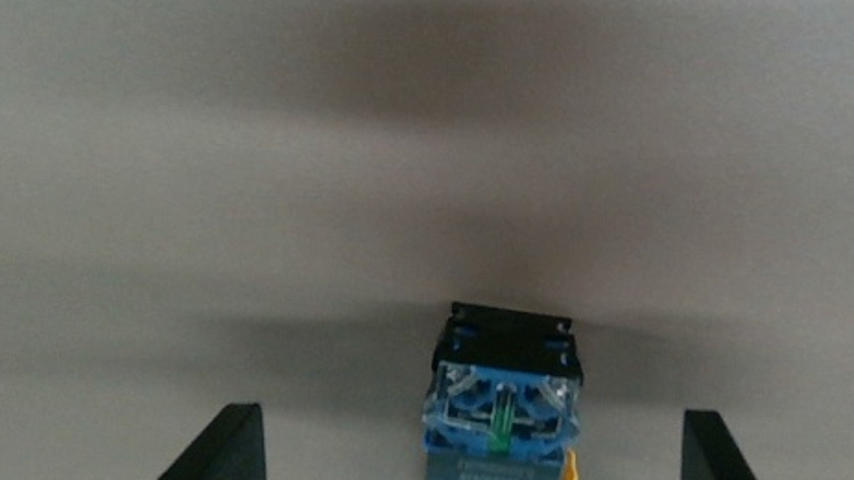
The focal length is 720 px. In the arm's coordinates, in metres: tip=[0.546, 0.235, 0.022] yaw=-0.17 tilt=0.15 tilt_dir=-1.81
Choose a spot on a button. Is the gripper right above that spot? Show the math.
Button: pixel (495, 462)
Where the gripper would land: (480, 422)
Error right in the image ≈ 0.003 m
Error up in the image ≈ -0.011 m
Image right, in the arm's axes = (cos(yaw), sin(yaw)) = (cos(-0.17), sin(-0.17)) = (0.986, -0.169)
Image up, in the arm's axes = (-sin(yaw), cos(yaw)) = (0.169, 0.986)
Move = error right × image right + error up × image up = 0.003 × (0.986, -0.169) + (-0.011) × (0.169, 0.986) = (0.001, -0.011) m
Target = tip + move = (0.546, 0.235) + (0.001, -0.011) = (0.547, 0.224) m
Length of the move = √(0.001² + (-0.011)²) = 0.011 m
Lined up (within 0.02 m)? 0.011 < 0.02, so yes
